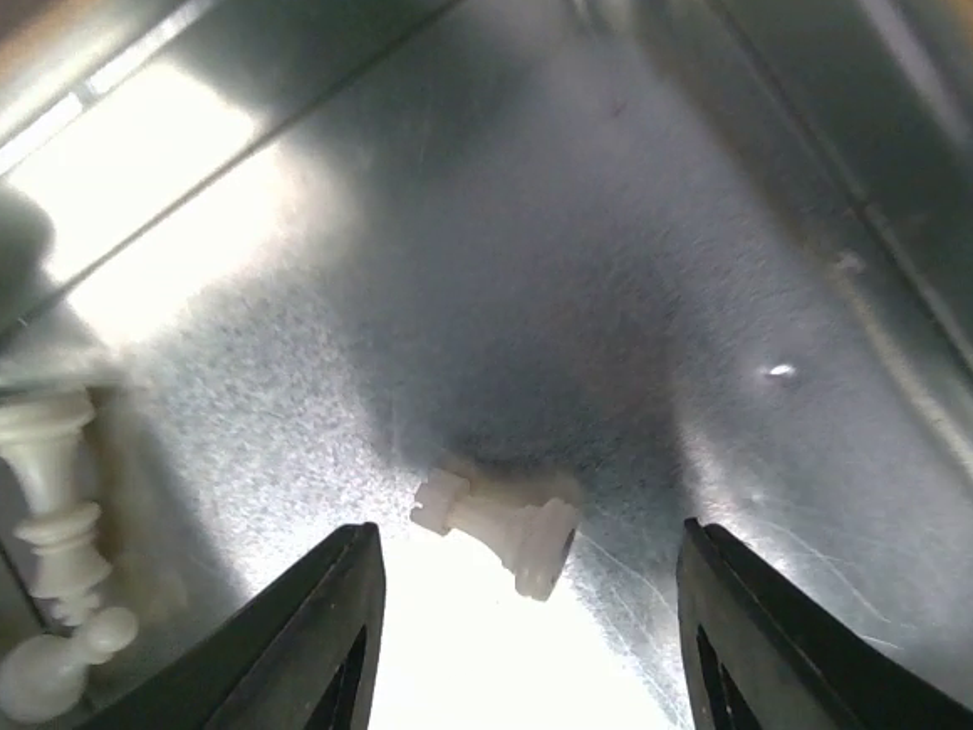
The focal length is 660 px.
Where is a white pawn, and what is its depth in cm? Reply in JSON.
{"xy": [42, 675], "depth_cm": 12.6}
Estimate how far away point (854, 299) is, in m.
0.115
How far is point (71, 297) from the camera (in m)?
0.137
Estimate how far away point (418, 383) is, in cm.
12.7
